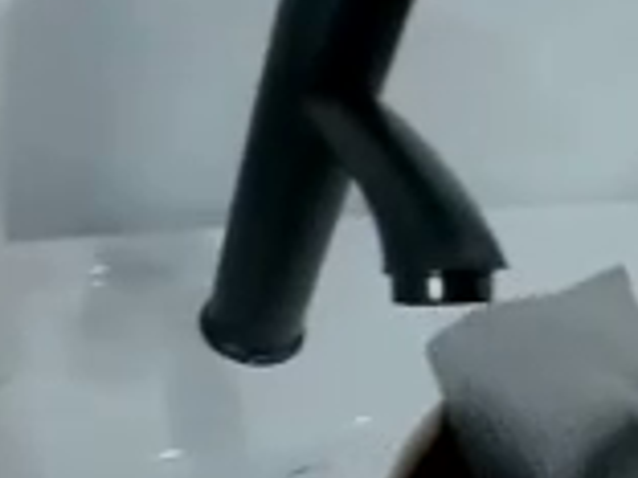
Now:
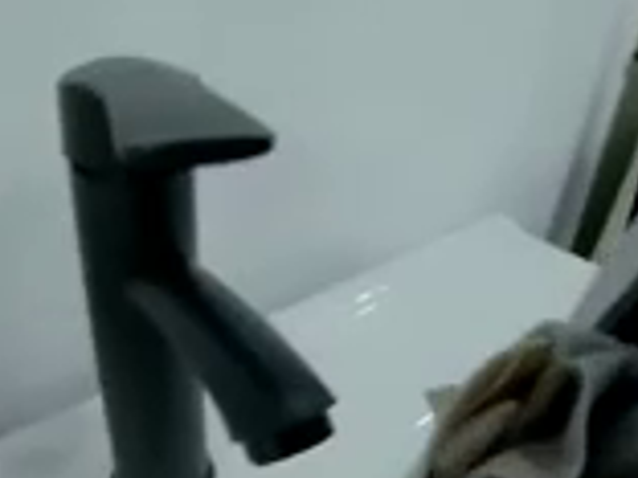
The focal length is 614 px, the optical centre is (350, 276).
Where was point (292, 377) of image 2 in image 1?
[470, 226]
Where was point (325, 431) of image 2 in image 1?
[484, 291]
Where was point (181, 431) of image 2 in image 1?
[294, 287]
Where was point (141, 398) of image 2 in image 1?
[268, 236]
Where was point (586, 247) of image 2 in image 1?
out of view
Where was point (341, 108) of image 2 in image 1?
[533, 36]
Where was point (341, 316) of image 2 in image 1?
hidden
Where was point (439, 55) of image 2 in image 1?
out of view
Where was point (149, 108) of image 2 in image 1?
out of view
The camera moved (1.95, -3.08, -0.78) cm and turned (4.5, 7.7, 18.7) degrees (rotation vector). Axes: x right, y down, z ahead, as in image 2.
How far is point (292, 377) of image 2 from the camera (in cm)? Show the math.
In image 1: (470, 226)
Lens distortion: small
With the camera's turn undone = (470, 226) rotated by (-4.5, -7.7, -18.7) degrees = (373, 252)
Shift in y = 252 - 377 = -125 px
Pixels from centre = 252 - 276 = -24 px
Depth = (focal length * move down - pixels from centre * move ahead) / shift = (614 * (-3.08) - (-24) * (-0.78)) / (-125) = (-1891.12 - 18.72) / (-125) = -1909.84 / (-125) = 15.3 cm
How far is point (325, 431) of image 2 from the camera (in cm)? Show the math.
In image 1: (484, 291)
Lens distortion: small
With the camera's turn undone = (484, 291) rotated by (-4.5, -7.7, -18.7) degrees = (407, 308)
Shift in y = 308 - 431 = -123 px
Pixels from centre = 308 - 276 = 32 px
Depth = (focal length * move down - pixels from centre * move ahead) / shift = (614 * (-3.08) - 32 * (-0.78)) / (-123) = (-1891.12 - (-24.96)) / (-123) = -1866.16 / (-123) = 15.2 cm
